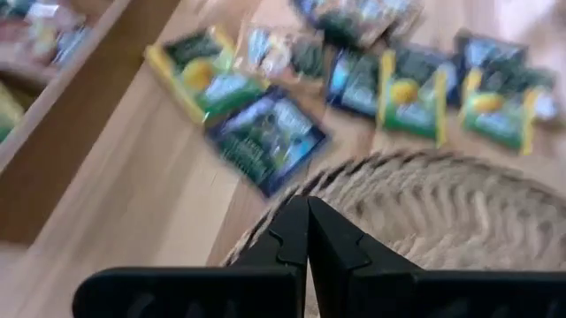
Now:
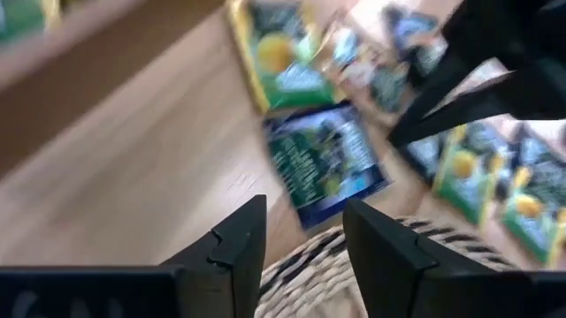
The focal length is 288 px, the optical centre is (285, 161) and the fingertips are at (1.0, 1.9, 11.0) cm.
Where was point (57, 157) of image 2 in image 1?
[63, 215]
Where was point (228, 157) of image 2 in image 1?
[187, 169]
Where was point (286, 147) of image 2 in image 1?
[229, 142]
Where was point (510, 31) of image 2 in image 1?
out of view
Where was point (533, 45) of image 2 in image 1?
out of view
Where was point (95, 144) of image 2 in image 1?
[87, 196]
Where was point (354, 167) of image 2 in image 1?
[294, 135]
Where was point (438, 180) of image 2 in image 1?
[379, 115]
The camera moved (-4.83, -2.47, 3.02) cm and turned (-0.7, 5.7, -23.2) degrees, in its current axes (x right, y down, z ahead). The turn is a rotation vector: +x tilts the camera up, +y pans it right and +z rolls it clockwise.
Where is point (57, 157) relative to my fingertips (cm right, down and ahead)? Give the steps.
Match in image 1: (63, 215)
Lens distortion: small
Corrected for the turn = (63, 215) rotated by (0.7, -5.7, 23.2) degrees = (11, 110)
Parallax in y = 110 - 157 = -47 px
Pixels from centre = 110 - 161 = -51 px
Depth = (focal length * move down - pixels from centre * move ahead) / parallax = (288 * (-2.47) - (-51) * 3.02) / (-47) = (-711.36 - (-154.02)) / (-47) = -557.34 / (-47) = 11.9 cm
Right of the camera: about -9.6 cm
Down from the camera: about -0.2 cm
From the fingertips = (right, down, depth) - fingertips = (-9.6, -0.2, 11.9) - (1.0, 1.9, 11.0) = (-10.6, -2.1, 0.9) cm
Between the fingers? no
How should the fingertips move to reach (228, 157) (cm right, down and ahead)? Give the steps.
Match in image 1: (187, 169)
Lens distortion: small
Corrected for the turn = (187, 169) rotated by (0.7, -5.7, 23.2) degrees = (160, 119)
Parallax in x = 160 - 228 = -68 px
Pixels from centre = 160 - 285 = -125 px
Depth = (focal length * move right - pixels from centre * move ahead) / parallax = (288 * (-4.83) - (-125) * 3.02) / (-68) = (-1391.04 - (-377.5)) / (-68) = -1013.54 / (-68) = 14.9 cm
Right of the camera = (x - centre x) * depth / focal length = (228 - 285) * 14.9 / 288 = -2.9 cm
Down from the camera = (y - centre y) * depth / focal length = (157 - 161) * 14.9 / 288 = -0.2 cm
From the fingertips = (right, down, depth) - fingertips = (-2.9, -0.2, 14.9) - (1.0, 1.9, 11.0) = (-3.9, -2.1, 3.9) cm
Between the fingers? no
